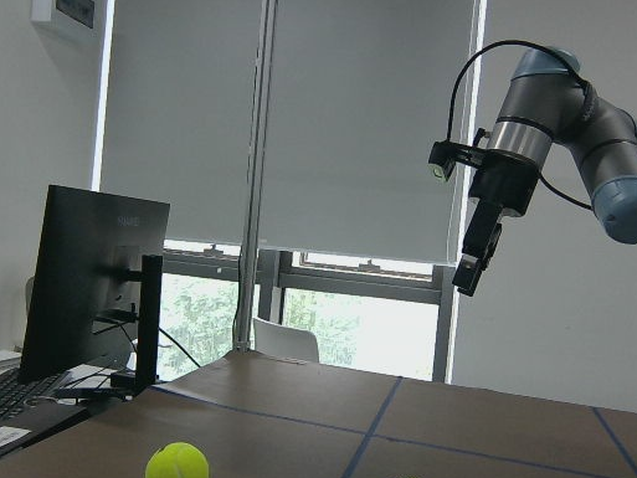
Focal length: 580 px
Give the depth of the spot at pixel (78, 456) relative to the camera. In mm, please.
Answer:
732
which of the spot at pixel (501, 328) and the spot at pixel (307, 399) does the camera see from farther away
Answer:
spot at pixel (501, 328)
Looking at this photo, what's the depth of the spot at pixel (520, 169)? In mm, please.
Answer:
688
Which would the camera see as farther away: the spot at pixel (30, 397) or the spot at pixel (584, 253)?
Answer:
spot at pixel (584, 253)
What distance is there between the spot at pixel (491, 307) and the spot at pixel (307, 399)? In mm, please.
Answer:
1496
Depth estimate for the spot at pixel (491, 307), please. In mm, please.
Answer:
2363
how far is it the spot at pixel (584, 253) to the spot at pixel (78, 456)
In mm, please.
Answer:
2071
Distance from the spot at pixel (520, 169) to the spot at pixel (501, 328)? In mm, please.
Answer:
1793
